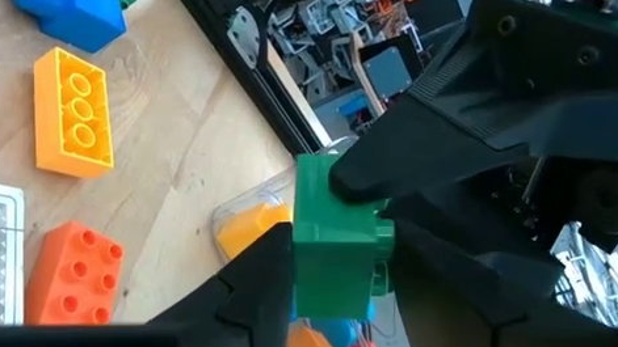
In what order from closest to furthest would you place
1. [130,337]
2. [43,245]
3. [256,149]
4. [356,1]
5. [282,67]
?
[130,337]
[43,245]
[256,149]
[282,67]
[356,1]

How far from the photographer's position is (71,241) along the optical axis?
19.0 cm

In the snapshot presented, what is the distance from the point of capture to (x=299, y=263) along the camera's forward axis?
0.101m

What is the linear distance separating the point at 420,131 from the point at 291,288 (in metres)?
0.052

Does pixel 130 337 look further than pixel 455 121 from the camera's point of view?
No

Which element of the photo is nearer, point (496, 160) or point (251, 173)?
point (496, 160)

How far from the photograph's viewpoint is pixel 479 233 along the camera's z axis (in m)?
0.143

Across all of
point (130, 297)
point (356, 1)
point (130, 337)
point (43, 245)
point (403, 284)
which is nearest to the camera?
point (130, 337)

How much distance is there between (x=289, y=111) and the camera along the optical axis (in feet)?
1.842

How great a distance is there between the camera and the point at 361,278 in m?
0.106

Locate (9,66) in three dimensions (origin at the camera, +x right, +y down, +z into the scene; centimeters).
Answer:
(-15.8, -5.7, 21.6)

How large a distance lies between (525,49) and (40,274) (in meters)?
0.208

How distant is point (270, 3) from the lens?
0.451 metres

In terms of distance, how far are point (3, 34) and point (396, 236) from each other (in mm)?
239

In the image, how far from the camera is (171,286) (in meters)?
0.266

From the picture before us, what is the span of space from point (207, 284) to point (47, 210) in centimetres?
17.9

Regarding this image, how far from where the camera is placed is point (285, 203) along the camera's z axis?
32.1 cm

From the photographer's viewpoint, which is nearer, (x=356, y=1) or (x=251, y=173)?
(x=251, y=173)

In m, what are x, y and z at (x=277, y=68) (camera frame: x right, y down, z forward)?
(-0.046, -0.151, 0.603)

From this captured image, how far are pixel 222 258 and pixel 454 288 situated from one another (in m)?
0.275

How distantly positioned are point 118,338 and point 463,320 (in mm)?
53

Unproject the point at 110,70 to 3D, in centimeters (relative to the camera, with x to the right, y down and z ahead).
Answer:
(-13.9, -7.2, 28.9)

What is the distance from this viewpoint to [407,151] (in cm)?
10.7
